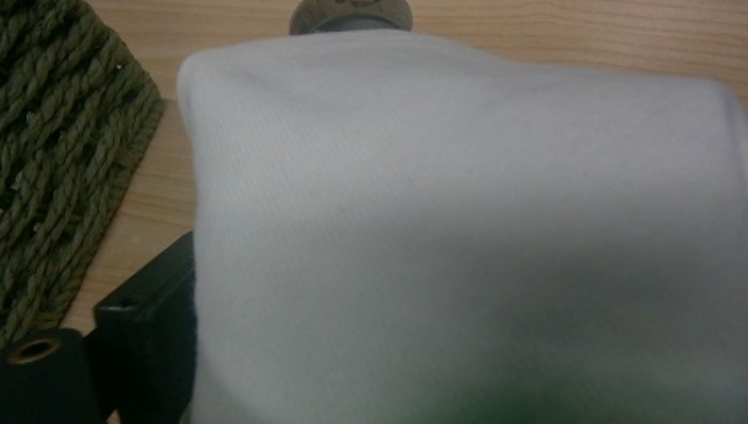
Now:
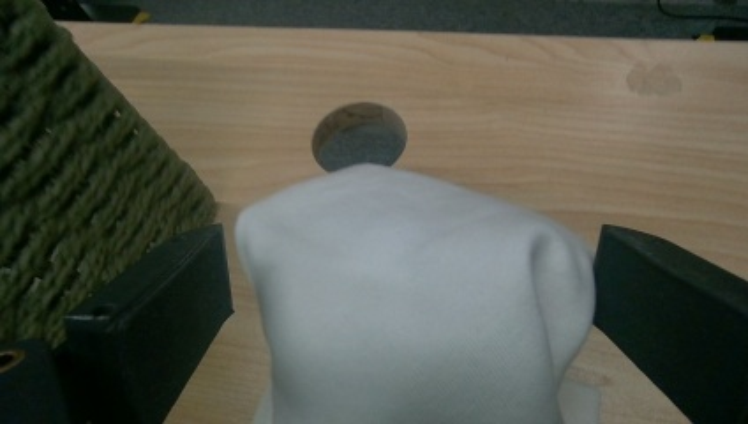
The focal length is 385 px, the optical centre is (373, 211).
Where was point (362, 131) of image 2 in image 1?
[355, 17]
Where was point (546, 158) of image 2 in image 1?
[590, 51]
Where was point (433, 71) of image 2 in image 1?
out of view
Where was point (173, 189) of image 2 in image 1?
[91, 62]
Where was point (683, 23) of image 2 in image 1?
out of view
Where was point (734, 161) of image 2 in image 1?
out of view
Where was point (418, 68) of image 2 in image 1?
out of view
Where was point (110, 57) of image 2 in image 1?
out of view
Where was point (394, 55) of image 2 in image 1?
out of view
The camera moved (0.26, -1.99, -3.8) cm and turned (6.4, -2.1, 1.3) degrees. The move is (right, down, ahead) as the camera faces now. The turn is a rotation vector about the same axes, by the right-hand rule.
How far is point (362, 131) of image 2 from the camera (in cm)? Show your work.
Match in image 1: (355, 17)
Lens distortion: small
Corrected for the turn = (355, 17) rotated by (-6.4, 2.1, -1.3) degrees = (366, 69)
Parallax in y = 69 - 131 = -62 px
Pixels from centre = 69 - 211 = -142 px
Depth = (focal length × move down - pixels from centre × move ahead) / parallax = (385 × (-1.99) - (-142) × (-3.8)) / (-62) = (-766.15 - 539.6) / (-62) = -1305.75 / (-62) = 21.1 cm
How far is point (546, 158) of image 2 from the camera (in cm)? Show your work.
Match in image 1: (590, 51)
Lens distortion: small
Corrected for the turn = (590, 51) rotated by (-6.4, 2.1, -1.3) degrees = (597, 92)
Parallax in y = 92 - 158 = -66 px
Pixels from centre = 92 - 211 = -119 px
Depth = (focal length × move down - pixels from centre × move ahead) / parallax = (385 × (-1.99) - (-119) × (-3.8)) / (-66) = (-766.15 - 452.2) / (-66) = -1218.35 / (-66) = 18.5 cm
